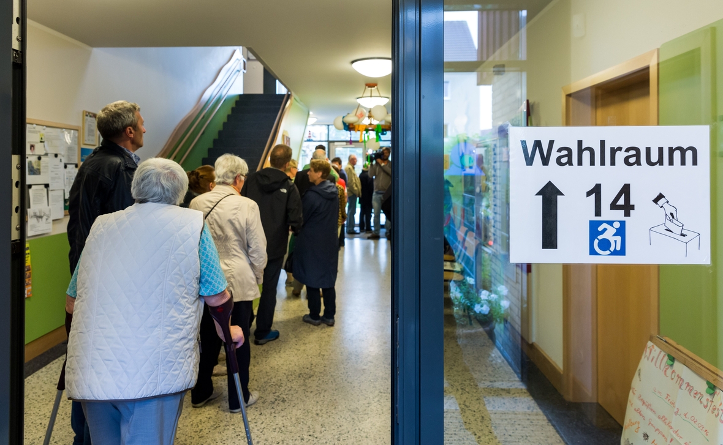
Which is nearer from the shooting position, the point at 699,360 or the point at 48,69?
the point at 699,360

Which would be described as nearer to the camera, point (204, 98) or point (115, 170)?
point (115, 170)

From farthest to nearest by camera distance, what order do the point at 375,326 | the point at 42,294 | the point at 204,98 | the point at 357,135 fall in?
the point at 357,135 > the point at 204,98 > the point at 375,326 > the point at 42,294

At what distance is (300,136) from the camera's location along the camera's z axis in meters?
10.9

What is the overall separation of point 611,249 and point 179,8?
12.2ft

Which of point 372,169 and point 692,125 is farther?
point 372,169

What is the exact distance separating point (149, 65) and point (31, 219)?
2886 mm

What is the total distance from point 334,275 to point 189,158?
141 inches

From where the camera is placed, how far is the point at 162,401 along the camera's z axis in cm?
182

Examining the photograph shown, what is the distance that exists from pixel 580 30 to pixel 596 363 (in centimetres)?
77

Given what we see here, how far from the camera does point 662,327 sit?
3.85 feet

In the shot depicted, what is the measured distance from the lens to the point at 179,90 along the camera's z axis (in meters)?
7.07

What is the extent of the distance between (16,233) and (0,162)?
0.28m

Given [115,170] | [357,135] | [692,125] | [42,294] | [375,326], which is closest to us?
[692,125]

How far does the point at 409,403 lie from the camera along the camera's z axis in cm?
126

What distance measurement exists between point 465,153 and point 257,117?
8645 millimetres

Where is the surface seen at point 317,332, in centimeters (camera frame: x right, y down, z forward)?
(-38, 97, 455)

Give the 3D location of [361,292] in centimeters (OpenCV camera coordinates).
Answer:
(0, 82, 604)

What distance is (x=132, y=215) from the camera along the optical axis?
6.00ft

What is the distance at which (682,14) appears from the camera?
1140 mm

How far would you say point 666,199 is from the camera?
115 centimetres

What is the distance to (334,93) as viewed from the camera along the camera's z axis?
9.25 metres

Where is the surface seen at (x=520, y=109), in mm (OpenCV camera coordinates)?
(364, -258, 1188)
